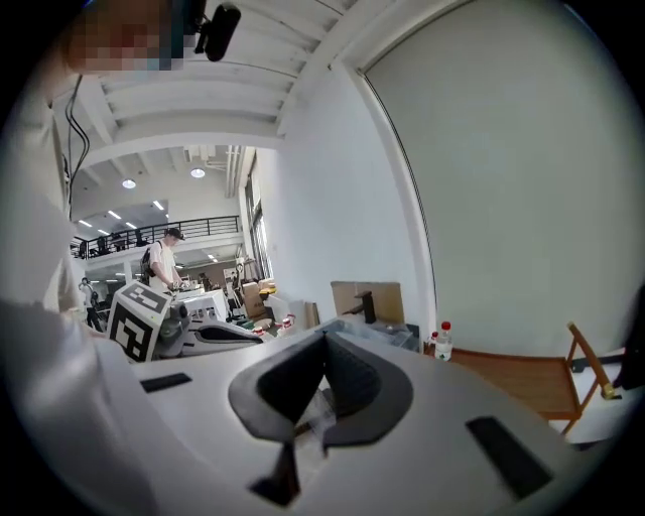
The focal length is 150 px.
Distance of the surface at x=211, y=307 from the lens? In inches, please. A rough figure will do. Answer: Approximately 52 inches.
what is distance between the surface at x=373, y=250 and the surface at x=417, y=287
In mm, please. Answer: Approximately 317 millimeters.
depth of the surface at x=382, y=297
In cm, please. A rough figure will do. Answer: Approximately 81 centimeters.
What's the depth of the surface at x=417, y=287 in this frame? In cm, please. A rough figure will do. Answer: Approximately 65 centimeters.
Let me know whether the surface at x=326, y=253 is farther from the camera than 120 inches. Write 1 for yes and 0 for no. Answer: 0
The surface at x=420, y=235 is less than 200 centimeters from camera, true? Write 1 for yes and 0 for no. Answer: 1
